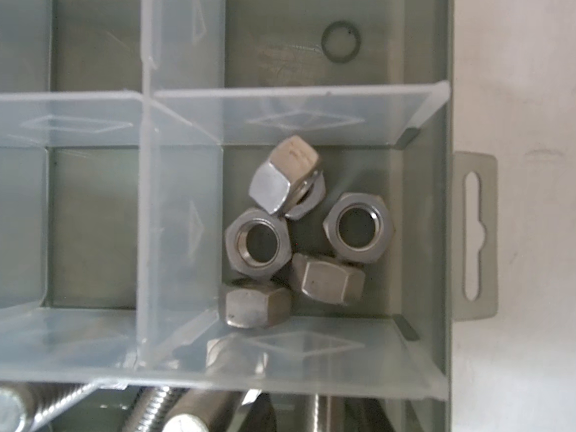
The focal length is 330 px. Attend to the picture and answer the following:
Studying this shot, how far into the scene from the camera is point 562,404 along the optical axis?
0.119 metres

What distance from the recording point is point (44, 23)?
0.141 metres

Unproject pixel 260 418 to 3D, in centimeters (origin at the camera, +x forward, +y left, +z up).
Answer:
(8.4, 0.7, -4.8)

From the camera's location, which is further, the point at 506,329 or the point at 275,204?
the point at 506,329

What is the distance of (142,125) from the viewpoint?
0.082 meters

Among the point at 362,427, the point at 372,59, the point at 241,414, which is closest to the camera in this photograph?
the point at 362,427

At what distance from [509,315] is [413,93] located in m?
0.095

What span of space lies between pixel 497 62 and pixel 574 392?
12.2 centimetres

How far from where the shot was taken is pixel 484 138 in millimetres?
126

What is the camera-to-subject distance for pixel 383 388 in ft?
0.243

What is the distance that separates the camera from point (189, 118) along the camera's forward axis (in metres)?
0.098

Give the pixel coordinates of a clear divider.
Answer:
[344,355]

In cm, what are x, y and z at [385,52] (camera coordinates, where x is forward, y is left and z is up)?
(12.9, -3.9, 5.9)

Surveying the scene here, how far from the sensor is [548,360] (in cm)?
12.0

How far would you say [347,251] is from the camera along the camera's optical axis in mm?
116

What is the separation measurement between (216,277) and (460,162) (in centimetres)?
8.9

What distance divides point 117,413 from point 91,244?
0.209ft

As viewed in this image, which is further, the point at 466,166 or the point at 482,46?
the point at 482,46
